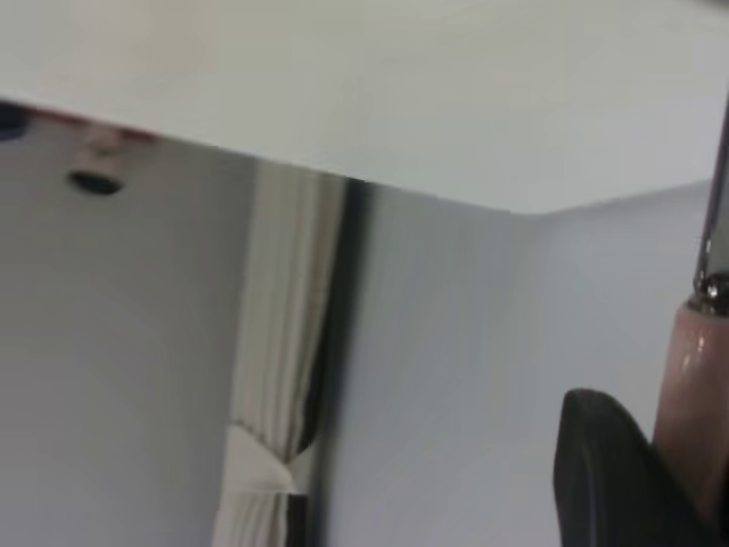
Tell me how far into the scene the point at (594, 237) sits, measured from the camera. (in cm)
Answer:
49.4 centimeters
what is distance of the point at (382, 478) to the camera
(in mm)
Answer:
819 millimeters
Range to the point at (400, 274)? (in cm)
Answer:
84.6 centimeters
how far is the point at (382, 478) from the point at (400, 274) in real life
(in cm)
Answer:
24.2 centimeters
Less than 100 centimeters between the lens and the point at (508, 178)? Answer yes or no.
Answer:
Yes
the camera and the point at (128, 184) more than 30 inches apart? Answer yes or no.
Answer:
Yes
